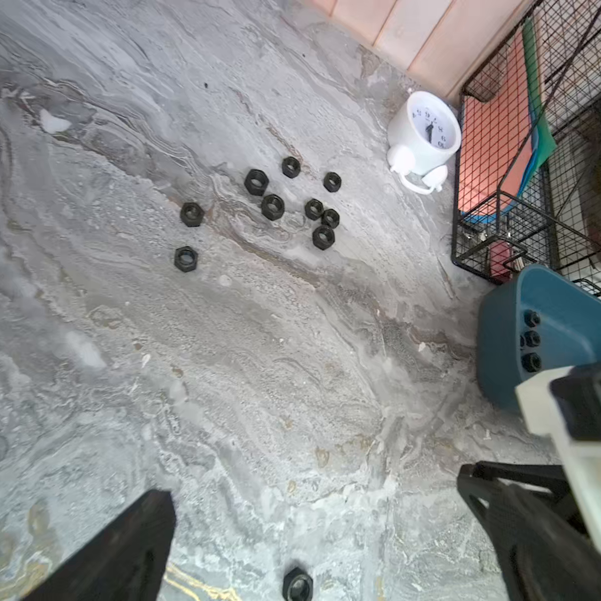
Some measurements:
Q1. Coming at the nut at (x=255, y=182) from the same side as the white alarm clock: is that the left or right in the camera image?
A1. right

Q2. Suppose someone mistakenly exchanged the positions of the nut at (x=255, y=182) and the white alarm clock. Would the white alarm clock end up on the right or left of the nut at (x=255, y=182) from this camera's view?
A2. left

